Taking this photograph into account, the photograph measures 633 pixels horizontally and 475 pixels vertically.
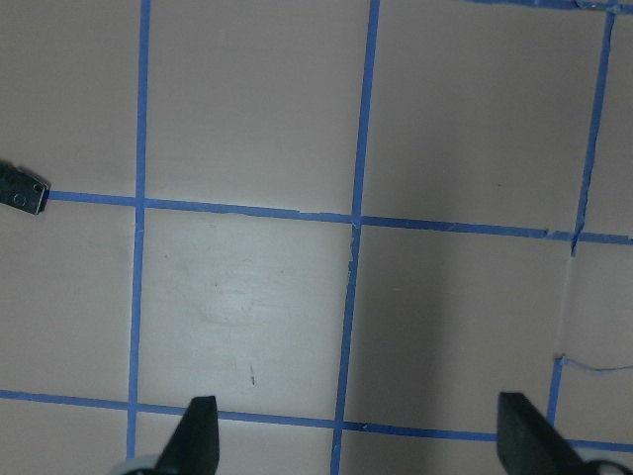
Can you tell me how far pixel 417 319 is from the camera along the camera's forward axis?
518 millimetres

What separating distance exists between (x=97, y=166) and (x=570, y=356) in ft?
1.869

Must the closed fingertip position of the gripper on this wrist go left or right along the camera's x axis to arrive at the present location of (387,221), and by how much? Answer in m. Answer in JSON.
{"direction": "right", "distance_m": 0.063}

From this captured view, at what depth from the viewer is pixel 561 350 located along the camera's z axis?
51.8 cm

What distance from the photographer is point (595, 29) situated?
18.79 inches

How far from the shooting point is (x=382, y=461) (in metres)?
0.538

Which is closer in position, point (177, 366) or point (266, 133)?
point (266, 133)

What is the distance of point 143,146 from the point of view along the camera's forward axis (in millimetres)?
501

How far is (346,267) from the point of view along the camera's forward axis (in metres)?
0.512

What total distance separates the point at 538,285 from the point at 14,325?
598 millimetres

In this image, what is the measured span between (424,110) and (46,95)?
0.409m

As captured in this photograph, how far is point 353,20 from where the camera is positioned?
1.579 feet

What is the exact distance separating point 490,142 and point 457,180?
0.172ft

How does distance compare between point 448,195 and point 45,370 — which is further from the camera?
point 45,370

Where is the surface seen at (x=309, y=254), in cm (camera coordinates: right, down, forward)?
(-1.1, 1.7, 51.2)

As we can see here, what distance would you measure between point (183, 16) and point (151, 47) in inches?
1.84

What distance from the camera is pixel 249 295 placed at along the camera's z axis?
0.518m

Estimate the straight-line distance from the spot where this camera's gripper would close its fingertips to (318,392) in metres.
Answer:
0.388

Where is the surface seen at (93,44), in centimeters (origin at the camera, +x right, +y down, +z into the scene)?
(-24.1, -20.9, 48.9)

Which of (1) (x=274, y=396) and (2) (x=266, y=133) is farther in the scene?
(1) (x=274, y=396)

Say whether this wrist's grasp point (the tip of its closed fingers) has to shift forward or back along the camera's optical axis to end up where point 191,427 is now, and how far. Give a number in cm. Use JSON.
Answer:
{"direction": "back", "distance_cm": 3.7}

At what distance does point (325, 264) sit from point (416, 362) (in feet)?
0.503

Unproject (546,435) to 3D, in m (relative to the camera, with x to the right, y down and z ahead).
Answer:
(0.058, 0.050, 0.117)

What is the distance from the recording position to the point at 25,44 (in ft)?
1.608

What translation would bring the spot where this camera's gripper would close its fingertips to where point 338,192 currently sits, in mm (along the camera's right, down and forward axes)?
(9, -109, 343)
